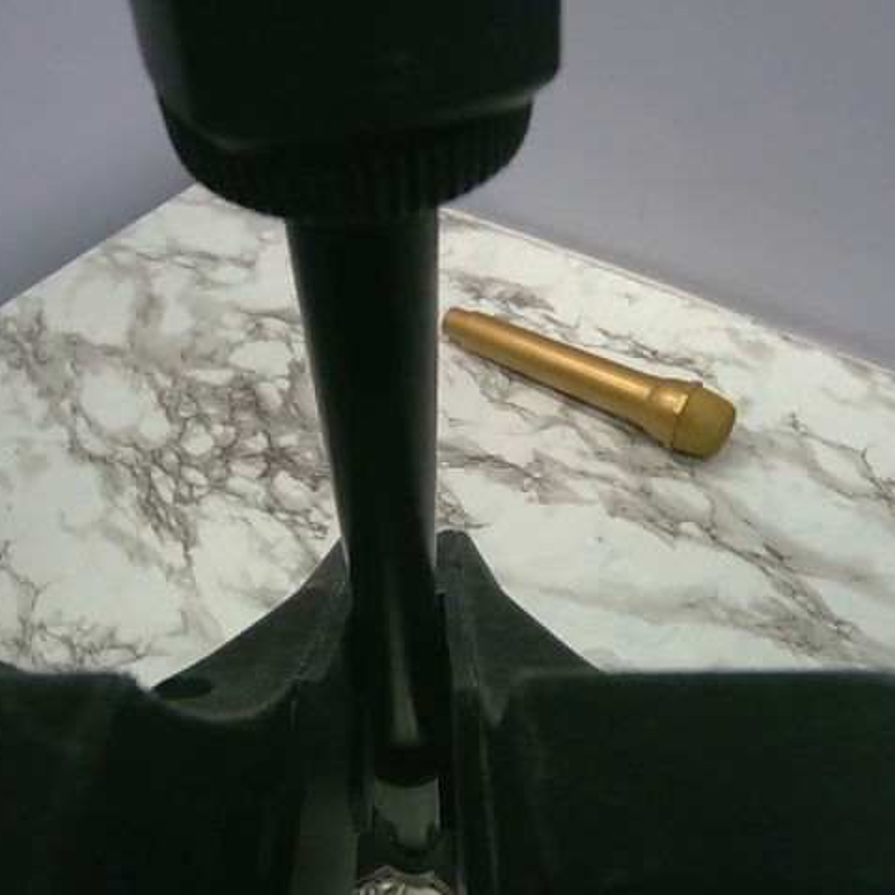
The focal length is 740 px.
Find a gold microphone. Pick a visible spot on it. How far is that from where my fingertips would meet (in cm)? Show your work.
Where the fingertips would meet: at (409, 548), depth ≈ 14.9 cm
Gold microphone: at (688, 418), depth ≈ 48.2 cm
Forward = object depth - fingertip depth = 48.2 - 14.9 = 33.3 cm
Right of the fingertips ≈ 17.1 cm
Down from the fingertips ≈ -4.1 cm
Total distance = √(forward² + right² + down²) = √(33.3² + 17.1² + (-4.1)²) = 37.7 cm
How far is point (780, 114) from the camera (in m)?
0.491
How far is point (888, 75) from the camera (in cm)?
43.8
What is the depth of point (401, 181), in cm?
5.2
